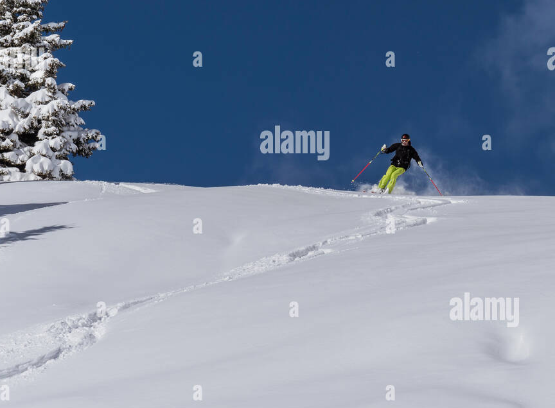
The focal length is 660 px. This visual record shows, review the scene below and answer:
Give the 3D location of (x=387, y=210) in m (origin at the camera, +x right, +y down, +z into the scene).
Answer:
(2.51, 0.15, 14.99)

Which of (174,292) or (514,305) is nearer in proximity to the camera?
(514,305)

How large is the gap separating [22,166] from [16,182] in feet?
23.8

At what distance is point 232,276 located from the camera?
10.2 meters

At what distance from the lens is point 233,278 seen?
32.4 feet

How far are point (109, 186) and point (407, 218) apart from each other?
1383 cm

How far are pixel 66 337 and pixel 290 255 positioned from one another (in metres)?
4.29

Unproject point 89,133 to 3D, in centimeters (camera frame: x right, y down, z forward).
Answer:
(-929, -352, 3278)

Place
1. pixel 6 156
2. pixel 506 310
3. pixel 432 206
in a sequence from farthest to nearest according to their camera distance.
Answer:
pixel 6 156 > pixel 432 206 > pixel 506 310

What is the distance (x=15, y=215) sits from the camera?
14.3 m

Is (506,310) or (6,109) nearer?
(506,310)

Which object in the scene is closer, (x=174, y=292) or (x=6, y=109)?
(x=174, y=292)

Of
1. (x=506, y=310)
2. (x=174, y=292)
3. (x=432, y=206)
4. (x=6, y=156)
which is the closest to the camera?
(x=506, y=310)

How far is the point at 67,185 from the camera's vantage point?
2446cm

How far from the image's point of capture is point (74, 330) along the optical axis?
7907mm

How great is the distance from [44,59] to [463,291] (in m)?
29.6

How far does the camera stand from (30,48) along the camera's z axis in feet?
107

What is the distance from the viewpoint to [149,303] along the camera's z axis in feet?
29.2

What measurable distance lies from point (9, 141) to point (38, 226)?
2020 centimetres

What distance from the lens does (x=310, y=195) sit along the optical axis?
17804mm

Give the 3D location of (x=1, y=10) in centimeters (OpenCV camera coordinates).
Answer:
(-1396, -981, 3336)

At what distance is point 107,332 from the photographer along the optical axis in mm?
7747

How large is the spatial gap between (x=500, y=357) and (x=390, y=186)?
15522 mm
